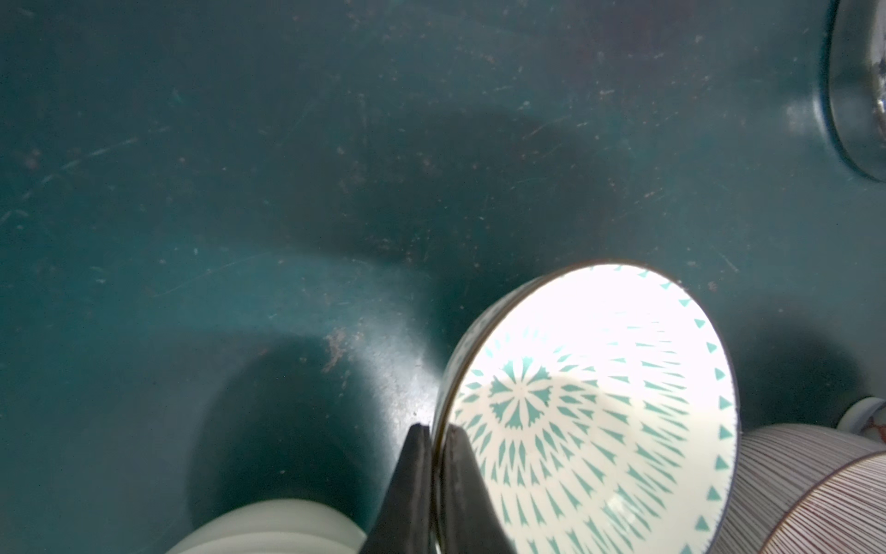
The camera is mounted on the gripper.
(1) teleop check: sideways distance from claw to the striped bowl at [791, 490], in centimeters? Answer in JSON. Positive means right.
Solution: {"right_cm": 15.8}
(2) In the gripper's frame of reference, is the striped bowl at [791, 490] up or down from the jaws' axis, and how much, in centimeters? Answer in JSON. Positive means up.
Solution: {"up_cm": -5.7}
